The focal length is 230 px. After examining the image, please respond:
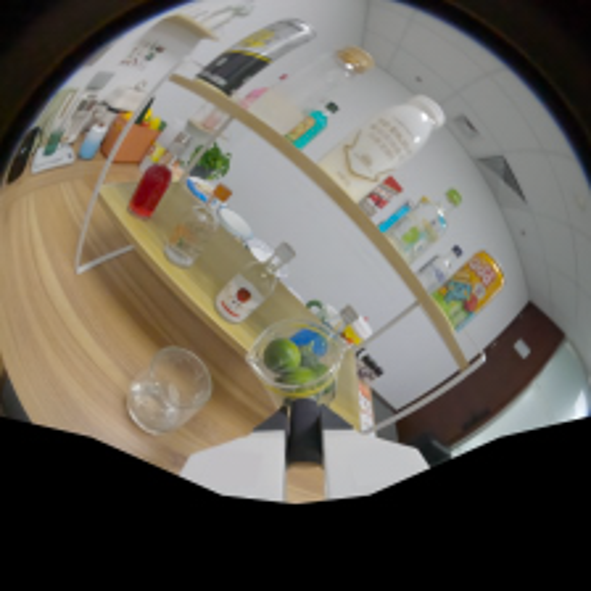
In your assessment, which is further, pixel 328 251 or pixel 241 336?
pixel 328 251

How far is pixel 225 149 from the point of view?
66.02 inches

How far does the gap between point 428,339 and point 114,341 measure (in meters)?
2.652

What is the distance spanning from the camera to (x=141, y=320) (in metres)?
0.311

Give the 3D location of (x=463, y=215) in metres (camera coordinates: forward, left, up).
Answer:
(1.660, -1.600, 0.787)

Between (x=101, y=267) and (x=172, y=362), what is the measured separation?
262 mm

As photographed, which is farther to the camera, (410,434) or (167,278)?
(410,434)

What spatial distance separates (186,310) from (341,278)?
1811 mm

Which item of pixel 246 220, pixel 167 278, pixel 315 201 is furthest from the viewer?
pixel 246 220

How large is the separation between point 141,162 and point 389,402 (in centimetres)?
331.7

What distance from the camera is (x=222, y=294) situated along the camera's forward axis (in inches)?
8.92

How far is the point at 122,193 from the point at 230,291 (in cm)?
20.9

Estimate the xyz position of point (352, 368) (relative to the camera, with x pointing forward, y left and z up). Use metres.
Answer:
(0.391, -0.101, -0.127)

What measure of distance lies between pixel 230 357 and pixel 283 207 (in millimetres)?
1739

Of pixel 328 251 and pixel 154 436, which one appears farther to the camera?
pixel 328 251

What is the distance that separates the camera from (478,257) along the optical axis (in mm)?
188

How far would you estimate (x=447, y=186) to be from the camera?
158.7 centimetres

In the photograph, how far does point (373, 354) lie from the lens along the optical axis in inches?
93.51

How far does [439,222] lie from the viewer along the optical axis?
0.173 meters

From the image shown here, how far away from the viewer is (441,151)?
57.36 inches

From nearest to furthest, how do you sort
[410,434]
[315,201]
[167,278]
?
[167,278] < [315,201] < [410,434]

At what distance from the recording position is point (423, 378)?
96.05 inches

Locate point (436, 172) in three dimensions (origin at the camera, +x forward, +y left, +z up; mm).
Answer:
(1559, -1275, 1127)
